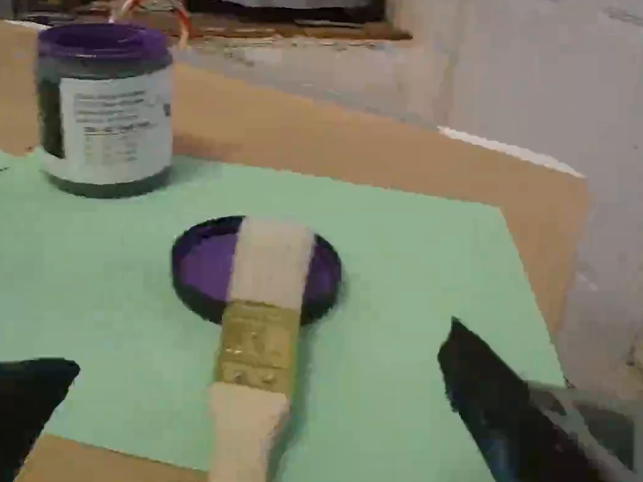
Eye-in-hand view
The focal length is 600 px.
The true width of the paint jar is 6.7 cm.
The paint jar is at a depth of 28.7 cm.
